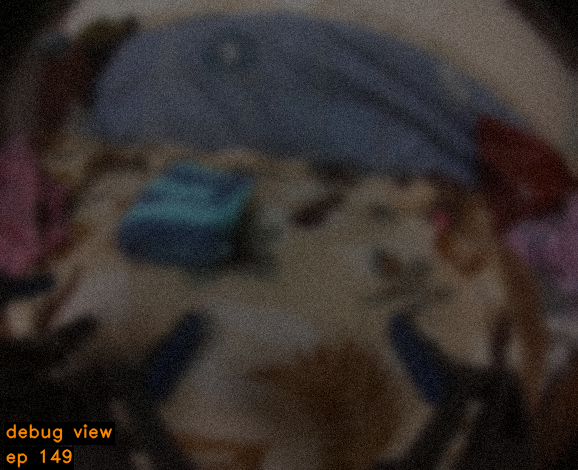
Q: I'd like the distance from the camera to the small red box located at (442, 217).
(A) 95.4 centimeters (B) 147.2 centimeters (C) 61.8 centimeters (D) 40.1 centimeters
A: (D) 40.1 centimeters
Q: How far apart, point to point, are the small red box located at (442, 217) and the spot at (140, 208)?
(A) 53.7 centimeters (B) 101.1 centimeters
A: (A) 53.7 centimeters
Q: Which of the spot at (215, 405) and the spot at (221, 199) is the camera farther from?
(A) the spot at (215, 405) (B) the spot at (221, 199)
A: (B) the spot at (221, 199)
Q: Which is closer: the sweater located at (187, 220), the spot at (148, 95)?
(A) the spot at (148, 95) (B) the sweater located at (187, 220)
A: (B) the sweater located at (187, 220)
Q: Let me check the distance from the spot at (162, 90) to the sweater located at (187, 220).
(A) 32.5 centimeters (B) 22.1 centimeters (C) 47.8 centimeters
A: (C) 47.8 centimeters
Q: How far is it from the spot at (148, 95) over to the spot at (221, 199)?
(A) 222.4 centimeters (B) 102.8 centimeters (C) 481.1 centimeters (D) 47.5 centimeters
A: (D) 47.5 centimeters
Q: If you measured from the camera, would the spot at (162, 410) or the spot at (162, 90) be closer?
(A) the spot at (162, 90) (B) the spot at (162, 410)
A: (B) the spot at (162, 410)
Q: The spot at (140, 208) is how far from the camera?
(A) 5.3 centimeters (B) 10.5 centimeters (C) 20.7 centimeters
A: (C) 20.7 centimeters
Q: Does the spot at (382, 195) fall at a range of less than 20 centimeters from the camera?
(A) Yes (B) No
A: (B) No
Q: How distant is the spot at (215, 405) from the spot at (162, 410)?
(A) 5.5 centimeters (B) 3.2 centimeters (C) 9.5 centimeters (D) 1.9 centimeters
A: (A) 5.5 centimeters
